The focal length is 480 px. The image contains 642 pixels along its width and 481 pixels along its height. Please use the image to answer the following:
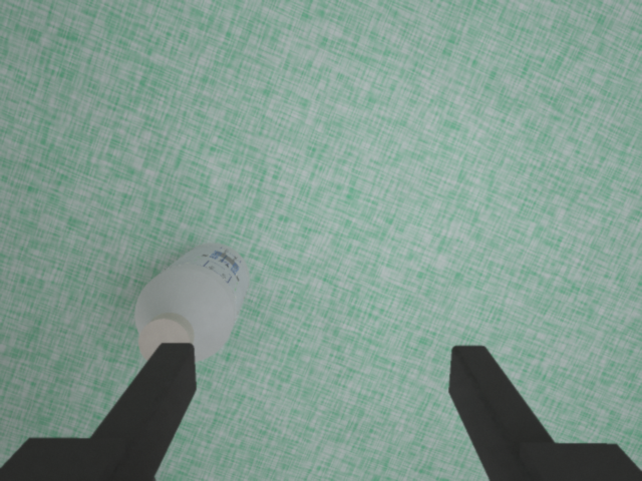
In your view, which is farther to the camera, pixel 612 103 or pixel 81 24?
pixel 612 103

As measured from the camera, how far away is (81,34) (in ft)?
1.383

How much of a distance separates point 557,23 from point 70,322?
529 mm

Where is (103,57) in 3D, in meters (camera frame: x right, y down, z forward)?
(-0.191, -0.161, 0.425)

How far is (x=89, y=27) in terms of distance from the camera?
1.381ft

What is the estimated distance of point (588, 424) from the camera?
50.1 cm

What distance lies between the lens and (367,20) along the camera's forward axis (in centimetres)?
43.2

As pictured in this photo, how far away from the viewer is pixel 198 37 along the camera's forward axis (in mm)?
427

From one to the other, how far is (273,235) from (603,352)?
352 millimetres

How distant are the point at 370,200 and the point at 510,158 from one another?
0.137 metres

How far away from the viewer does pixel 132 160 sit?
43.9 cm

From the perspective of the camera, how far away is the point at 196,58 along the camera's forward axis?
429 millimetres

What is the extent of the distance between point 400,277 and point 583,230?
0.602 ft

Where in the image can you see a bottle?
(193, 301)

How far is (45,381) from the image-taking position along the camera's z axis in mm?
464

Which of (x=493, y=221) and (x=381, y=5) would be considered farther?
(x=493, y=221)

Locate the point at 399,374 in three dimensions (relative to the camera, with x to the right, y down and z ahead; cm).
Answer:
(7.8, 13.3, 48.2)
